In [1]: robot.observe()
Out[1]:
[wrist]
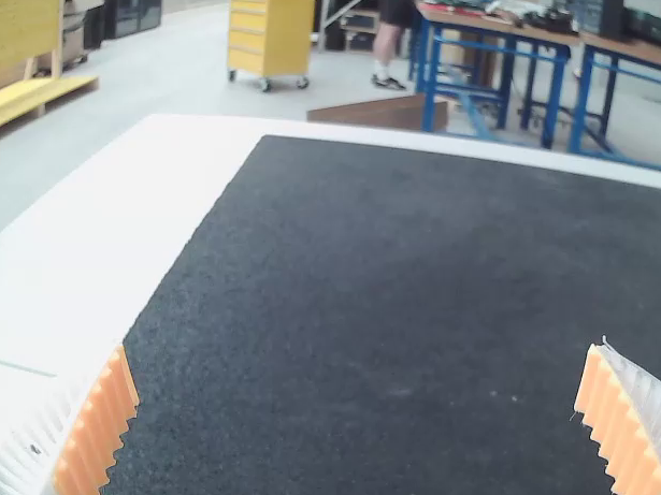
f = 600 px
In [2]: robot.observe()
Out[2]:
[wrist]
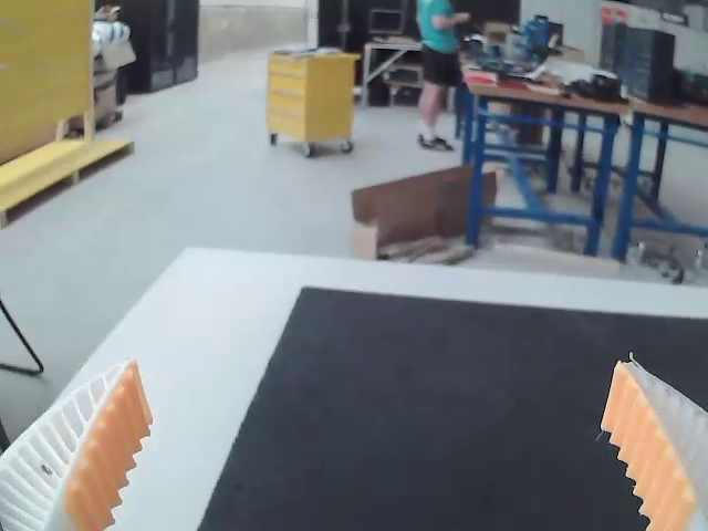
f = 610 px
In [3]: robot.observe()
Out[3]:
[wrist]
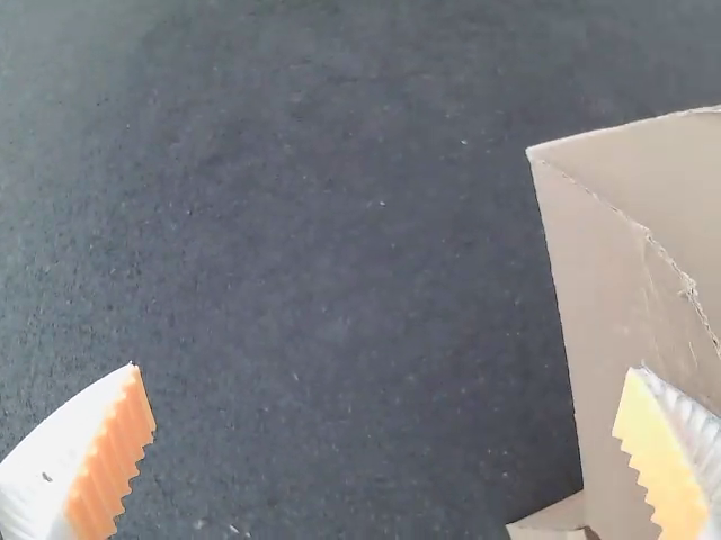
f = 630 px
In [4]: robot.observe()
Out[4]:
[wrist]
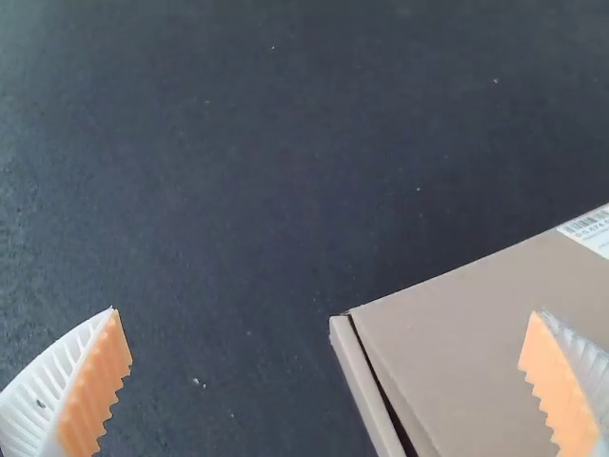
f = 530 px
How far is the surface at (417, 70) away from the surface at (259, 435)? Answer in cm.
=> Somewhere around 25 cm.
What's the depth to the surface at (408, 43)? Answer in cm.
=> Somewhere near 34 cm.
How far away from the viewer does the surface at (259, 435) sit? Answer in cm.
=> The depth is 26 cm.
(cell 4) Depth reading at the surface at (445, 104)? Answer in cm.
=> That's 33 cm.
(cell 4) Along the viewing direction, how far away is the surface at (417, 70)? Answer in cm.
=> 34 cm, roughly.
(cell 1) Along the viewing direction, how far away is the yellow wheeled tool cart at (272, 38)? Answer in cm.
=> That's 422 cm.
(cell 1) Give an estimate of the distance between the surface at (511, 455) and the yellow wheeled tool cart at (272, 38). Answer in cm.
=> approx 427 cm
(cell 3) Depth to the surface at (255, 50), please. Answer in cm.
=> The depth is 36 cm.
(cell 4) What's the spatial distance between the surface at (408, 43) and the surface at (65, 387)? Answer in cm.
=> I'd say 32 cm.
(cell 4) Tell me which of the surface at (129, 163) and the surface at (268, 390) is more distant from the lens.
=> The surface at (129, 163), by depth.
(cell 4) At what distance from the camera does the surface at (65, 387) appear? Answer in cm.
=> Its depth is about 9 cm.
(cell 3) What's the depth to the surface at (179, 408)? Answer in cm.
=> I'd estimate 28 cm.
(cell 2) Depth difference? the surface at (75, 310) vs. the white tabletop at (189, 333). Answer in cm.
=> Something like 130 cm.
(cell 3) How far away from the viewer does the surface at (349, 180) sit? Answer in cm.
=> That's 33 cm.
